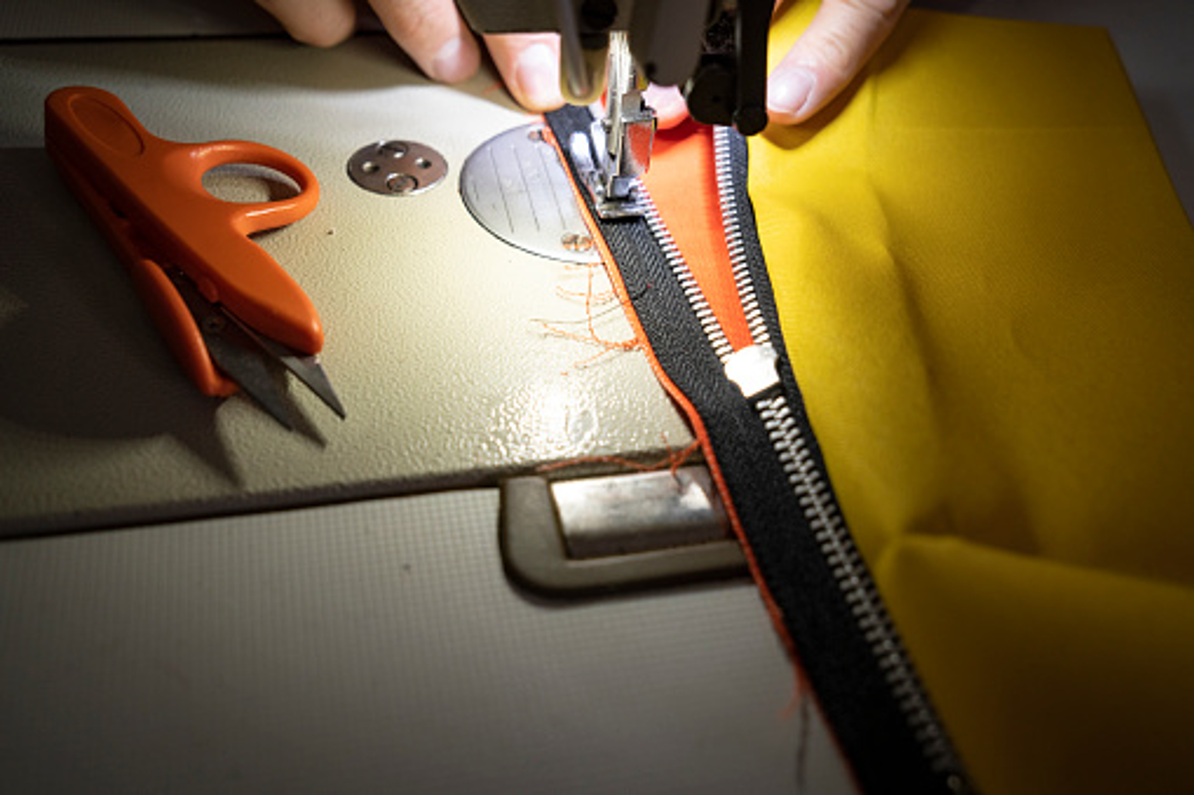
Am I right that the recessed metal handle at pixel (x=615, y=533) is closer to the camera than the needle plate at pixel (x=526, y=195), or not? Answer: Yes.
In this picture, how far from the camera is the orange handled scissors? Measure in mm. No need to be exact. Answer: 245 mm.
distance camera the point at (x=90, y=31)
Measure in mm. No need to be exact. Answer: 336 mm.
